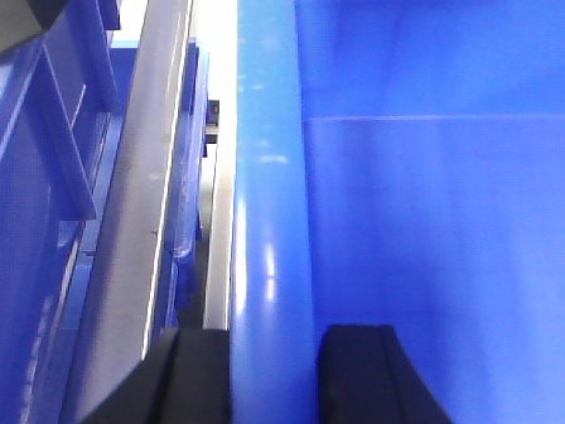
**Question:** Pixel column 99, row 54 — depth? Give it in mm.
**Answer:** Approximately 409 mm

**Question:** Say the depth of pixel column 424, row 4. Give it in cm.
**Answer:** Approximately 26 cm

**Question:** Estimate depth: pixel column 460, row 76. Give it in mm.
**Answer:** Approximately 287 mm

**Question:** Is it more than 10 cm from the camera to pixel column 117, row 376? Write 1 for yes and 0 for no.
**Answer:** 1

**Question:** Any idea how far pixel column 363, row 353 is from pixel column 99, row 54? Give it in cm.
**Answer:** Approximately 36 cm

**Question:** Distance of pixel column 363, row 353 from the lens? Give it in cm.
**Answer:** Approximately 10 cm

